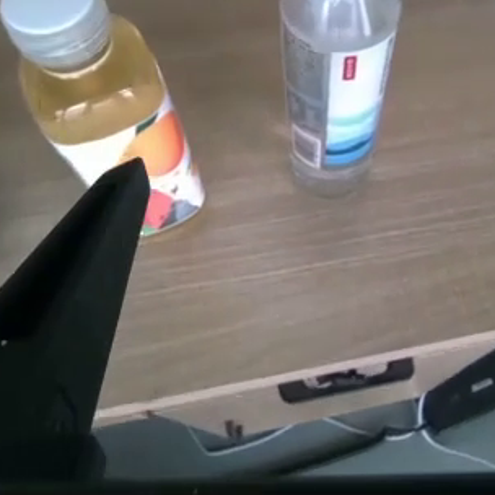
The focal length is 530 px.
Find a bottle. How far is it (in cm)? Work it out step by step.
Location: (98, 101)
Opposite edges: (41, 129), (159, 70)
Size in pixels = √((159 - 41)² + (129 - 70)²) = 132 px
True size ≈ 6.1 cm
Distance = focal length · true size / size in pixels = 530 · 6.1 / 132 = 24.5 cm
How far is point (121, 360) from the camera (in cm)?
33.0
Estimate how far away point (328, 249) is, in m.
0.37
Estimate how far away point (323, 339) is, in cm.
33.9
